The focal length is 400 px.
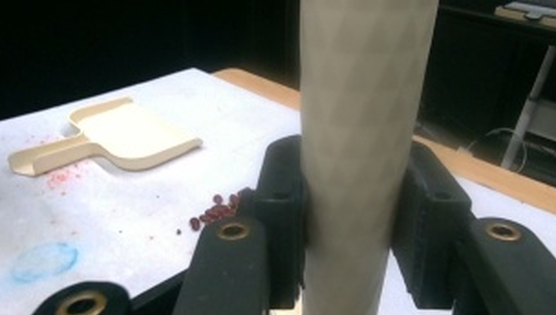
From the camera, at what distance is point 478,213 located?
41.9 centimetres

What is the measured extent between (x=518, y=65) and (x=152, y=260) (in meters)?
1.635

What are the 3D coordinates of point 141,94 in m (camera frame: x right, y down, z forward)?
(-0.216, -0.101, 0.657)

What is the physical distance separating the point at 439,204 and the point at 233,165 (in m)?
0.425

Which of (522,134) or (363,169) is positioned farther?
(522,134)

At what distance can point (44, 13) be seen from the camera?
3.738 ft

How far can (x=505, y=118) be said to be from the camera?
5.305 ft

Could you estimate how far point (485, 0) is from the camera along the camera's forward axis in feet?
5.220

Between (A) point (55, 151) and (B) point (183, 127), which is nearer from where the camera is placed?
(A) point (55, 151)

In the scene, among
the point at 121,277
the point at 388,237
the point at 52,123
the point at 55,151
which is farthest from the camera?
the point at 52,123

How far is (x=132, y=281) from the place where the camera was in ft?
1.106

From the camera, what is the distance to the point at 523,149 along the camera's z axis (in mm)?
1515

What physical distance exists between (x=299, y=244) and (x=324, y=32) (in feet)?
0.134

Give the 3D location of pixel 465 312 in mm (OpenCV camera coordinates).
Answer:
(35, 29, 71)

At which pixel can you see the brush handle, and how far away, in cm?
[363, 149], 7.5 cm

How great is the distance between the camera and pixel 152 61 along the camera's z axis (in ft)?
4.884

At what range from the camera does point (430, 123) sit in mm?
1997

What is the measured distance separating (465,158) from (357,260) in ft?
1.728
